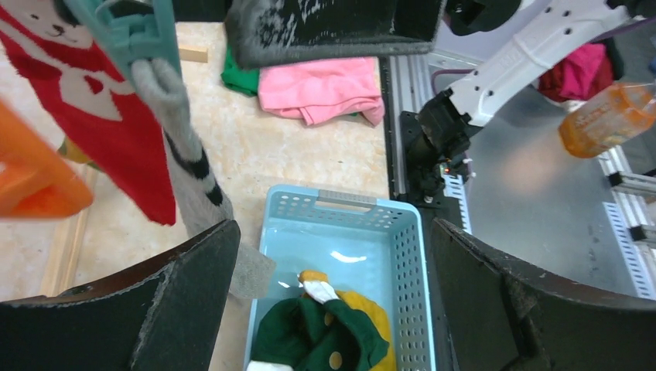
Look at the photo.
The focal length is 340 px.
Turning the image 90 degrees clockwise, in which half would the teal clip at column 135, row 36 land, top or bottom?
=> Top
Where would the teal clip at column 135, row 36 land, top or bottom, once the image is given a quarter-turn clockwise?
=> Top
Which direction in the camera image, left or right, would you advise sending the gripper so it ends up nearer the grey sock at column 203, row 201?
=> Left
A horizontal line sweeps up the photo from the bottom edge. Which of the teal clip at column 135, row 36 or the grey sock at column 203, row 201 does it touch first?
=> The grey sock
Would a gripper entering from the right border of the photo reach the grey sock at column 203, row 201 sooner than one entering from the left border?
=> No
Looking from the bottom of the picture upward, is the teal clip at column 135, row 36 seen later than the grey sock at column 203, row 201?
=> Yes
